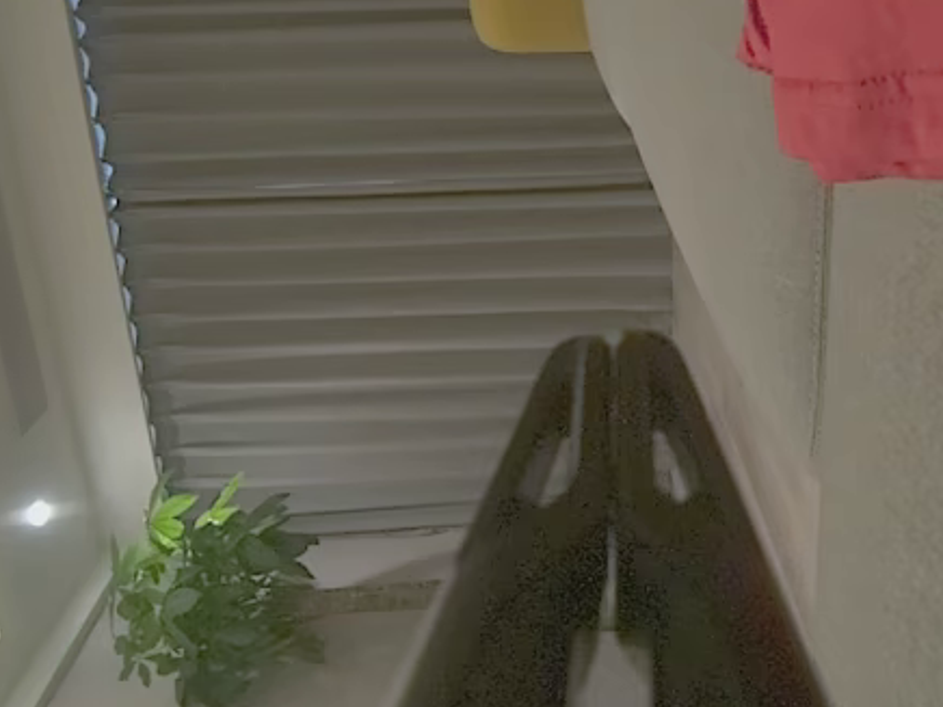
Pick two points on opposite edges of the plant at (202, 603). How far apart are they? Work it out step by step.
Real size ≈ 72.2 cm
Edges: (121, 669), (291, 532)
Size in pixels = √((291 - 121)² + (669 - 532)²) = 218 px
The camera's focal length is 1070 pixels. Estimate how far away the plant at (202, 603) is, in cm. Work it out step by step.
Depth = focal length × real size / size in pixels = 1070 × 72.2 / 218 = 354.4 cm
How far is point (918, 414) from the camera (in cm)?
30.3
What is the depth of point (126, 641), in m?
3.453
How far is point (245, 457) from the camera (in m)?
4.259
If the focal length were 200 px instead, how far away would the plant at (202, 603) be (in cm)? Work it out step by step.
Depth = focal length × real size / size in pixels = 200 × 72.2 / 218 = 66.2 cm
